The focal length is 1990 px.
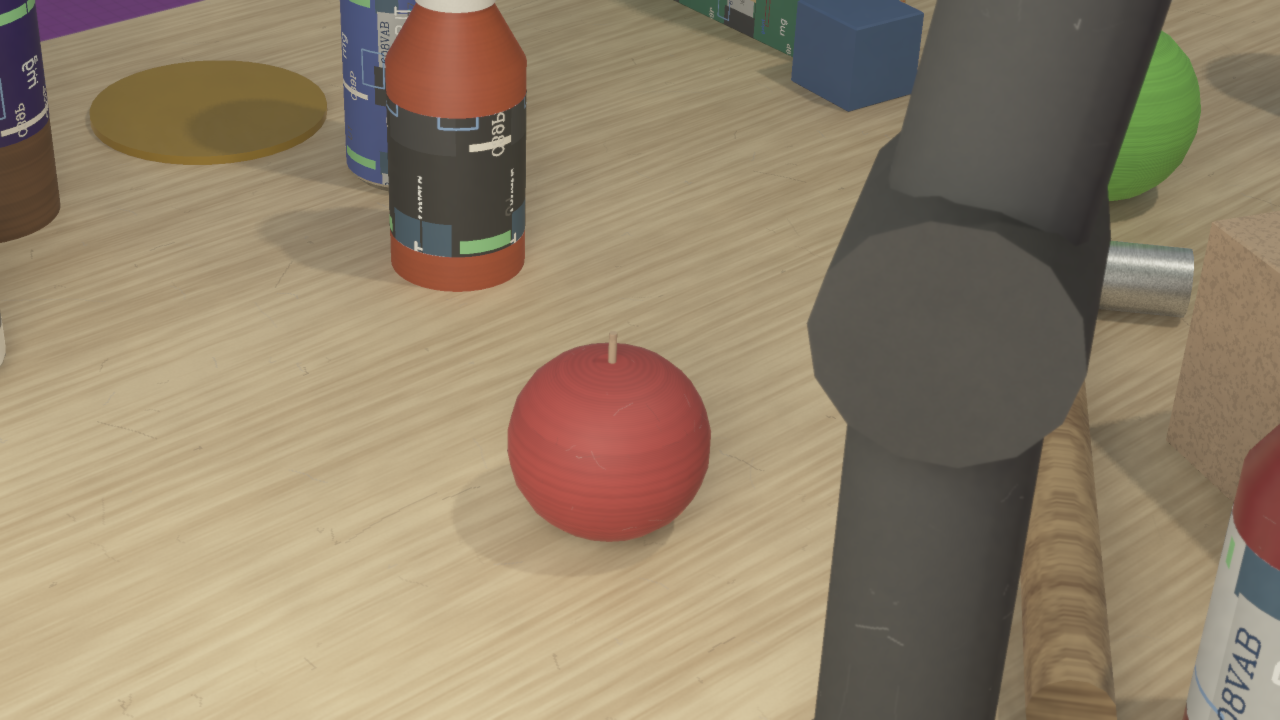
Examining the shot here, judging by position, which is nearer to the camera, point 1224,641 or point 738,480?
point 1224,641

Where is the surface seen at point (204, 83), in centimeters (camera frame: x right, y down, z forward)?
(-19.9, -12.6, 90.9)

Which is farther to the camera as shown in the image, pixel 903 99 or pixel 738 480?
pixel 903 99

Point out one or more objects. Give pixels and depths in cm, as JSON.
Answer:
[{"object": "block", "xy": [856, 50], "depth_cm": 90.3}]

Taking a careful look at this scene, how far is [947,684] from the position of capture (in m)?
0.443

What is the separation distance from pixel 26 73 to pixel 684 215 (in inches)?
10.44

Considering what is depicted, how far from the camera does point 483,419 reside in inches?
27.06

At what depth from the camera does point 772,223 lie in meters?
0.821

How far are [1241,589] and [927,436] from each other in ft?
0.505

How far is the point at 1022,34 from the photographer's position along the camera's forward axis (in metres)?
0.362

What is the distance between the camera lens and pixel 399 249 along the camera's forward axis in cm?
76.5

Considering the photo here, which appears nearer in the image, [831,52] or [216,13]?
[831,52]

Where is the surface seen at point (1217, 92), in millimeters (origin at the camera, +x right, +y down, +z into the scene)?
(277, -128, 956)

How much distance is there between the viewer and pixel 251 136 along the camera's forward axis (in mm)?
863

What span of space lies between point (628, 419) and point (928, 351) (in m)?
0.216

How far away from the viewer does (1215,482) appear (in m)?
0.668

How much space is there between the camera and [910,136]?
390mm

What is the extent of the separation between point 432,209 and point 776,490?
18.0cm
